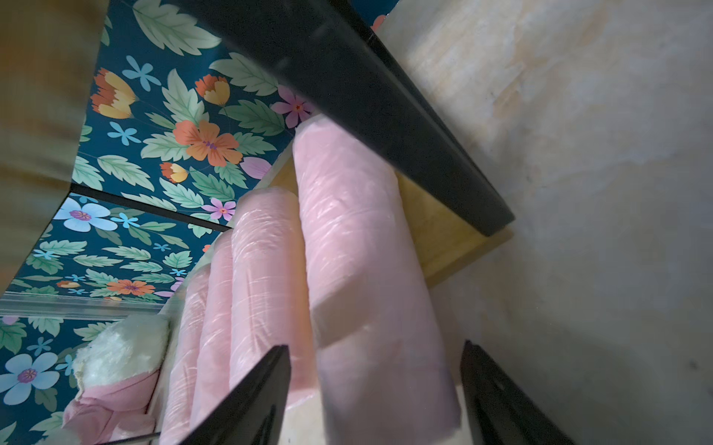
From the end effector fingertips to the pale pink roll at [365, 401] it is 15 millimetres.
